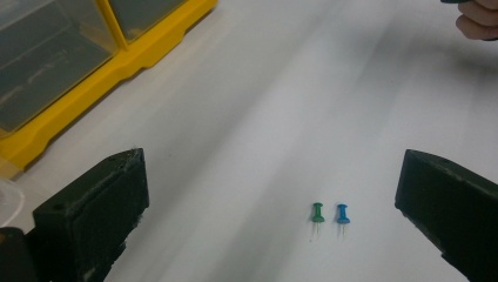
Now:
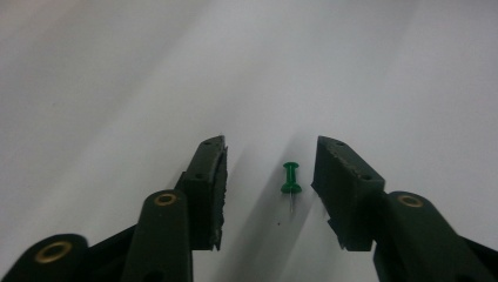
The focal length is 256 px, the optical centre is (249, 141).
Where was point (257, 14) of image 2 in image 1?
[295, 101]
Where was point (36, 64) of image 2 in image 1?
[156, 127]
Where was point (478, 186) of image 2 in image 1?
hidden
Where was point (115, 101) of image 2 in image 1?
[206, 155]
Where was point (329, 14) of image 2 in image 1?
[342, 104]
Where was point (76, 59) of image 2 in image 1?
[180, 125]
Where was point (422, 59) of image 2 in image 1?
[403, 138]
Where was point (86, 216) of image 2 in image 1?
[192, 227]
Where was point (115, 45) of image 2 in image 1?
[204, 117]
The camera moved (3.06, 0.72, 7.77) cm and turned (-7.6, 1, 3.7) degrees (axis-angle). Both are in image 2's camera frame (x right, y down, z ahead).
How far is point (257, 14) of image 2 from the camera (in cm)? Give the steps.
Match in image 1: (295, 101)
Lens distortion: small
With the camera's turn undone = (295, 101) rotated by (7.6, -1, -3.7) degrees = (288, 63)
Shift in y = 63 - 14 = 49 px
Pixels from centre = 63 - 141 = -78 px
Depth = (focal length * move down - pixels from centre * move ahead) / shift = (256 * 0.72 - (-78) * 7.77) / 49 = (184.32 - (-606.06)) / 49 = 790.38 / 49 = 16.1 cm
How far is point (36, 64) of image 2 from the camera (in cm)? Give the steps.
Match in image 1: (156, 127)
Lens distortion: small
With the camera's turn undone = (156, 127) rotated by (7.6, -1, -3.7) degrees = (148, 99)
Shift in x = 148 - 36 = 112 px
Pixels from centre = 148 - 249 = -101 px
Depth = (focal length * move right - pixels from centre * move ahead) / shift = (256 * 3.06 - (-101) * 7.77) / 112 = (783.36 - (-784.77)) / 112 = 1568.13 / 112 = 14.0 cm
